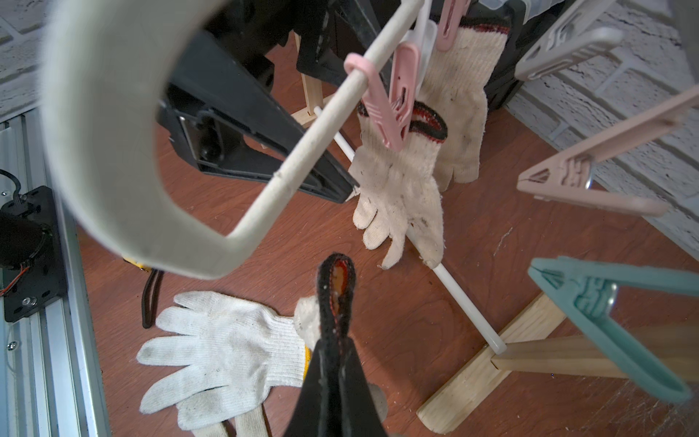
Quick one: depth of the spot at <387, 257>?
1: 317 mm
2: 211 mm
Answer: 1
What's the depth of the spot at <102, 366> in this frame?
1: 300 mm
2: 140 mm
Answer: 1
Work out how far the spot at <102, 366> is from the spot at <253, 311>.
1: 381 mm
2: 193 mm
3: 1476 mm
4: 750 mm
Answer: 2
